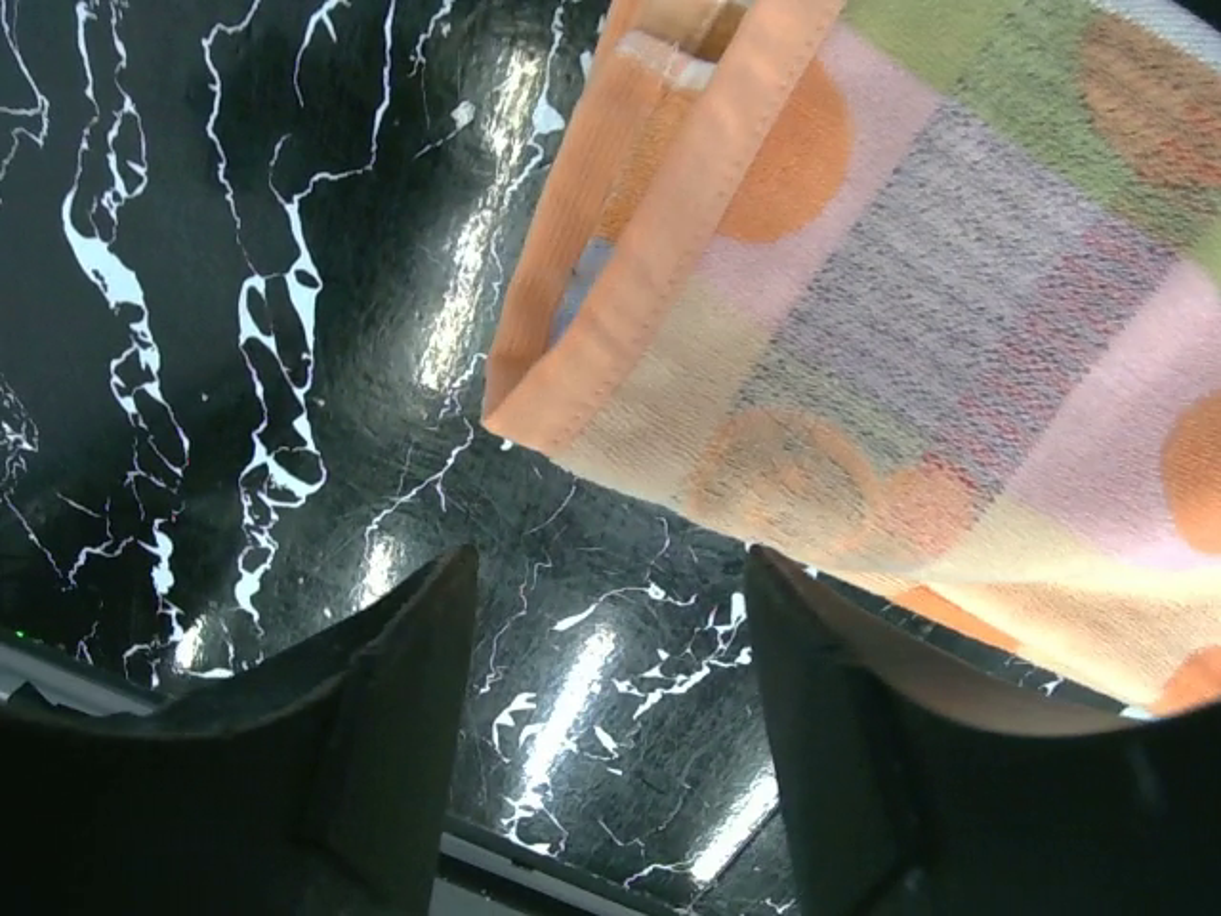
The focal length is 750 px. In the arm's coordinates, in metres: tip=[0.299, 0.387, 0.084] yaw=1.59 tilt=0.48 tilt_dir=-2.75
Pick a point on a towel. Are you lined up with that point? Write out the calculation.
Towel: pixel (863, 296)
Where the gripper would land: (628, 511)
Gap right in the picture ≈ 0.048 m
Gap up in the picture ≈ 0.045 m
Picture right, in the arm's axes = (cos(yaw), sin(yaw)) = (cos(1.59), sin(1.59)) = (-0.019, 1.000)
Picture up, in the arm's axes = (-sin(yaw), cos(yaw)) = (-1.000, -0.019)
Move = gap right × picture right + gap up × picture up = 0.048 × (-0.019, 1.000) + 0.045 × (-1.000, -0.019) = (-0.046, 0.047) m
Goal = tip + move = (0.299, 0.387) + (-0.046, 0.047) = (0.253, 0.434) m
Distance to move = √((-0.046)² + 0.047²) = 0.066 m
Lined up (within 0.02 m)? 0.066 ≥ 0.02, so no
